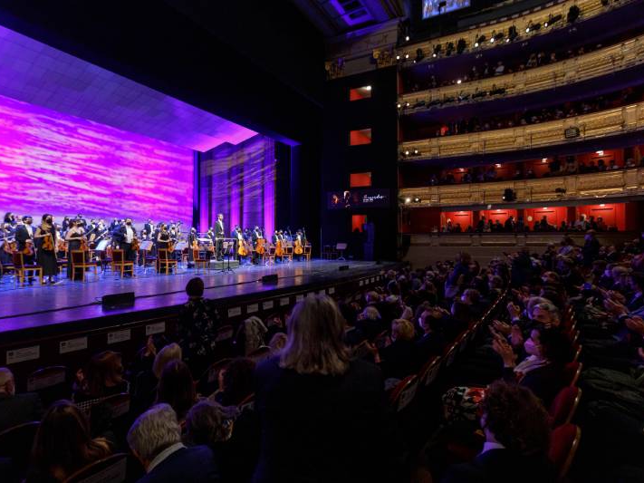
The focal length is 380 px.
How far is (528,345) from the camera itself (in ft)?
8.11

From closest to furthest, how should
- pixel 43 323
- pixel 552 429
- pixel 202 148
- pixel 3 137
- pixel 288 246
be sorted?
pixel 552 429, pixel 43 323, pixel 3 137, pixel 288 246, pixel 202 148

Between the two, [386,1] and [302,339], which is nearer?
[302,339]

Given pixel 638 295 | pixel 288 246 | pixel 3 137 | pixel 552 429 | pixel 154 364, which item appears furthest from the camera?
pixel 288 246

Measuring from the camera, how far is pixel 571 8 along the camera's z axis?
13624 millimetres

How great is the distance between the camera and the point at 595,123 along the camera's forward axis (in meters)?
13.8

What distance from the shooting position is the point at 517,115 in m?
16.6

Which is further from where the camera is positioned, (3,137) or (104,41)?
(3,137)

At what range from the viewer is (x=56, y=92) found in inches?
438

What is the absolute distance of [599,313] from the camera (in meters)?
4.64

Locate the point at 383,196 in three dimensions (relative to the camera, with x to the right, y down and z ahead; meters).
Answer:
(2.67, -1.98, 16.55)

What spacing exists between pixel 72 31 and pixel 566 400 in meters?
9.74

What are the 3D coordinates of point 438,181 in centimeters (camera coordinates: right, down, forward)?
(524, -270, 1714)

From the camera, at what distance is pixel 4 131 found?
10312mm

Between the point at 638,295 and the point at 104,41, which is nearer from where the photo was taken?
the point at 638,295

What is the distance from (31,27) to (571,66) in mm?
16520

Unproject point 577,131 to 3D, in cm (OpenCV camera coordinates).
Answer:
(931, -401, 1409)

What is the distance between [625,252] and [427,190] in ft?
26.8

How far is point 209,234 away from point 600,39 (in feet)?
52.6

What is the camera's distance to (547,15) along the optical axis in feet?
49.1

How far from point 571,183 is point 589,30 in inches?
217

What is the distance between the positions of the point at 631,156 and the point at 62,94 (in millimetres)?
20131

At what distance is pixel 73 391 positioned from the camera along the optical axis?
2.49 meters
